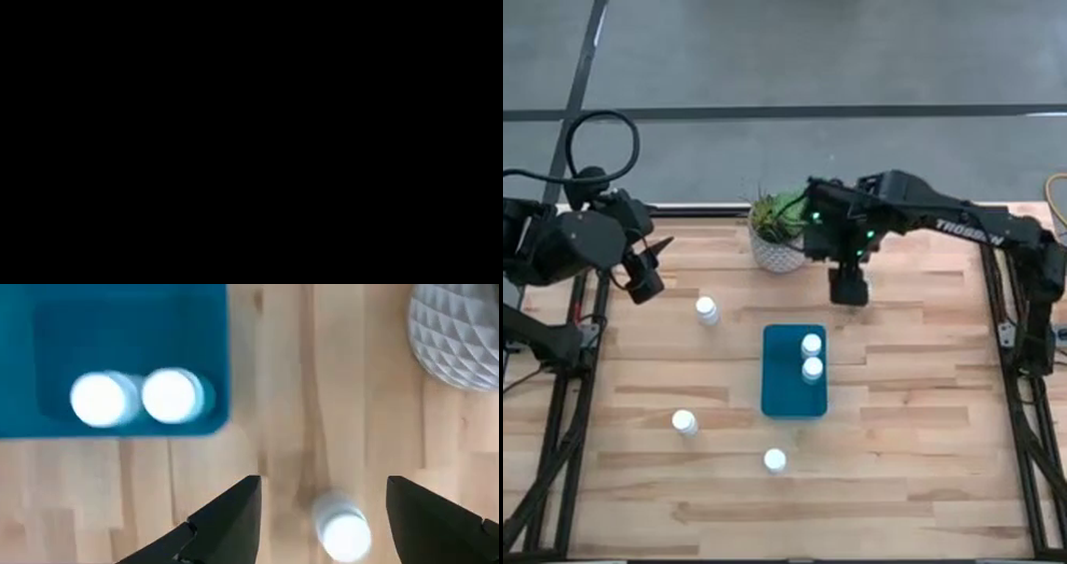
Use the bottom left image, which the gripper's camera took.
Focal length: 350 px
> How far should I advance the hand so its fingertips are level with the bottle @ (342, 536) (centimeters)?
11.9 cm.
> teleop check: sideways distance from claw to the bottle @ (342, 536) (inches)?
Right: 0.9 in.
